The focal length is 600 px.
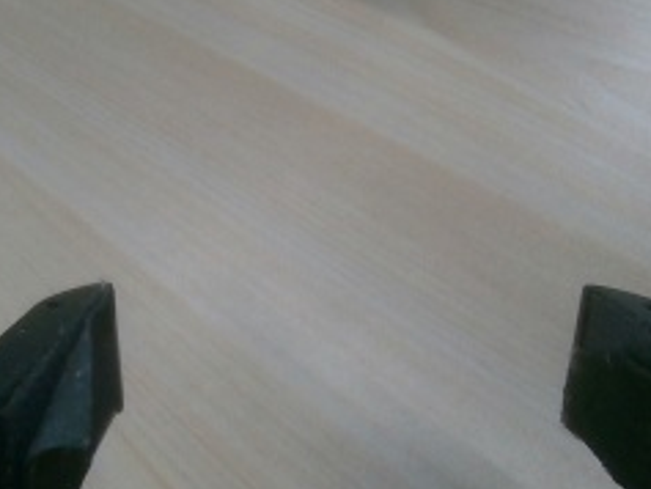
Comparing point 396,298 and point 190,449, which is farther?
point 396,298

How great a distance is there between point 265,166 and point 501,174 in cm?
7.2

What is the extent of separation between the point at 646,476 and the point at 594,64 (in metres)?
0.163

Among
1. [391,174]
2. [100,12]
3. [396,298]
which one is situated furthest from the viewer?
[100,12]

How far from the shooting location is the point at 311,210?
0.591 ft

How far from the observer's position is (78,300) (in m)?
0.085

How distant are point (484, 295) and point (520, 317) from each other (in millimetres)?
11

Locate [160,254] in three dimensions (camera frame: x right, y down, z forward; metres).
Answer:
(-0.049, 0.003, 0.174)

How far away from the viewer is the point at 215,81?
0.215 m

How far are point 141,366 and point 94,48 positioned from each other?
0.455 ft

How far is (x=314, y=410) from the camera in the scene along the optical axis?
0.145m

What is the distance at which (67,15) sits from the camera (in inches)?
9.57

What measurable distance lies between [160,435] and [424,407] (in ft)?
0.214

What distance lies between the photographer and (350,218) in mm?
178

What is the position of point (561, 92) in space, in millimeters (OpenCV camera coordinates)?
(76, -49, 201)

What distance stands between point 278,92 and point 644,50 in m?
0.123

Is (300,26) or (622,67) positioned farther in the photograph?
(300,26)

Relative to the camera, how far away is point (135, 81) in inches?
8.57

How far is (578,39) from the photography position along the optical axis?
0.214 meters

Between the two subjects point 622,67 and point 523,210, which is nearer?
point 523,210

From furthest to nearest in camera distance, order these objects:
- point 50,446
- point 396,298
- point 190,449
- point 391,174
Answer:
1. point 391,174
2. point 396,298
3. point 190,449
4. point 50,446

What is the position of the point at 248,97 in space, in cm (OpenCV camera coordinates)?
(-2.7, -5.1, 20.9)

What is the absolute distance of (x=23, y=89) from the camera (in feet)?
0.720
